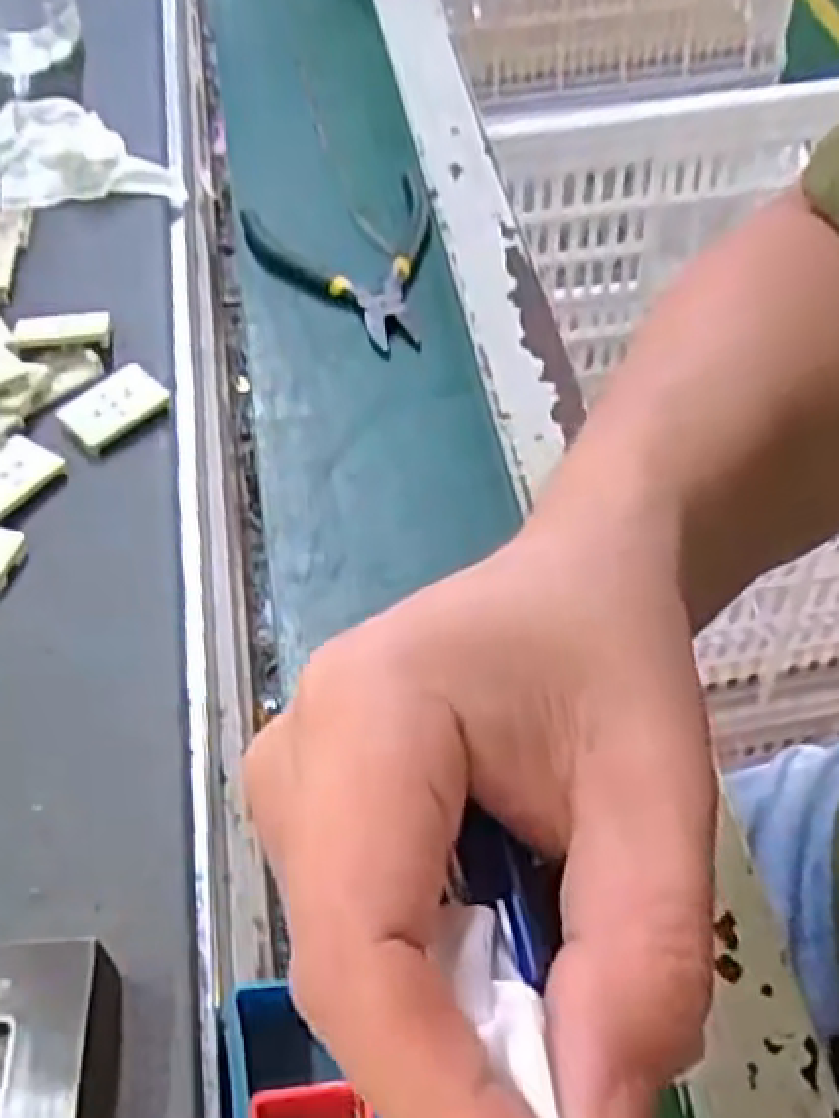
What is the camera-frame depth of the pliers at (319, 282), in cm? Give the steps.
Opposite edges: (241, 227), (433, 228)
Physical size across the line of sight ≈ 9.0 cm
Size in pixels = √((433 - 241)² + (228 - 227)²) = 192 px
Focal length ≈ 1190 px
Depth = focal length · physical size / size in pixels = 1190 · 9.0 / 192 = 55.8 cm
